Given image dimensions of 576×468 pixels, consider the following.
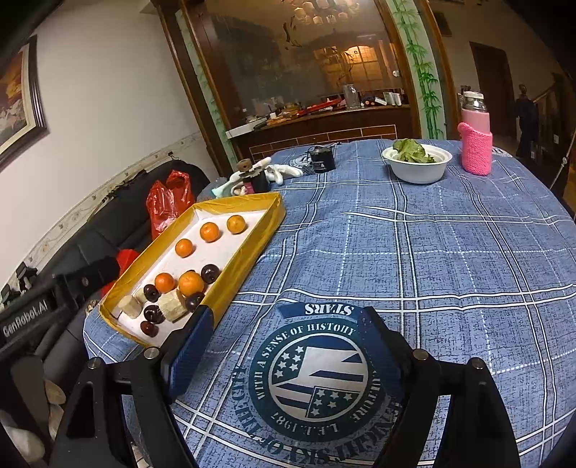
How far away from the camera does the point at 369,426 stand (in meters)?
0.113

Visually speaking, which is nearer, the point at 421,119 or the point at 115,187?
the point at 421,119

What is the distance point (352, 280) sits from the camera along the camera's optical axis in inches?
9.18

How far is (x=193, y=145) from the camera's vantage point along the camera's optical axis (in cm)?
165.3

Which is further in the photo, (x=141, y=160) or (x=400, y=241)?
(x=141, y=160)

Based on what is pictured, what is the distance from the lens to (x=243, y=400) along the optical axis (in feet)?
0.497

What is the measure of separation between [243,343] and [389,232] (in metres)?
0.228

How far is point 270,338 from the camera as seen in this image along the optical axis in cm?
19.5

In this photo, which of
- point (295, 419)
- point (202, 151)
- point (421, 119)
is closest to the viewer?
point (295, 419)

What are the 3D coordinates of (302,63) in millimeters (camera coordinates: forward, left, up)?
(1039, -111, 1181)

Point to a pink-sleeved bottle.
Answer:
[475,138]

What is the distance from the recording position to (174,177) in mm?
854

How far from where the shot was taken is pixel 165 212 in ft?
2.960

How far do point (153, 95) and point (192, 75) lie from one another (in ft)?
1.120

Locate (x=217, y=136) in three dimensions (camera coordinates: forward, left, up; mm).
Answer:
(1580, 552, 918)

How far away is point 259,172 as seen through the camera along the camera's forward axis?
18.89 inches

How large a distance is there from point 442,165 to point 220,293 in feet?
1.355

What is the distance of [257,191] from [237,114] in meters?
1.287
